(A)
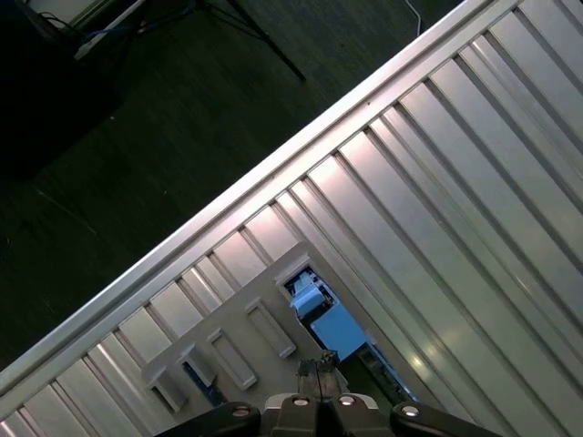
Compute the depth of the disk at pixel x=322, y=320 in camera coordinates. 19.7 cm.
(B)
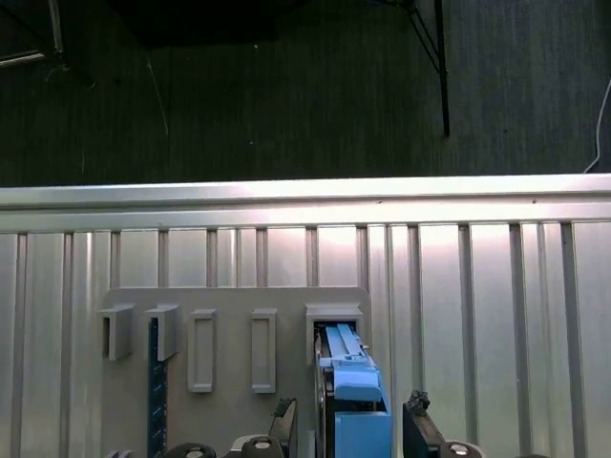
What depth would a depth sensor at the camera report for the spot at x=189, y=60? 110.9 cm.
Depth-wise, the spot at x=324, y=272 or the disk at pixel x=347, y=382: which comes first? The disk at pixel x=347, y=382.
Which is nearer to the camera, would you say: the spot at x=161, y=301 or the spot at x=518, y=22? The spot at x=161, y=301.
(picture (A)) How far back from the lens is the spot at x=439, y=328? 35.0 cm.
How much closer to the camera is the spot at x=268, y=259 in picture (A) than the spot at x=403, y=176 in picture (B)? 71.2 cm.
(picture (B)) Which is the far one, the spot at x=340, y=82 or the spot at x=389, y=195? The spot at x=340, y=82.
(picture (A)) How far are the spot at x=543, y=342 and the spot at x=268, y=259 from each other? 28.3 cm.
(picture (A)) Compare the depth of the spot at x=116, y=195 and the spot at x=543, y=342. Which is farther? The spot at x=116, y=195.
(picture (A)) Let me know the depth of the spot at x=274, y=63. 114.5 cm.
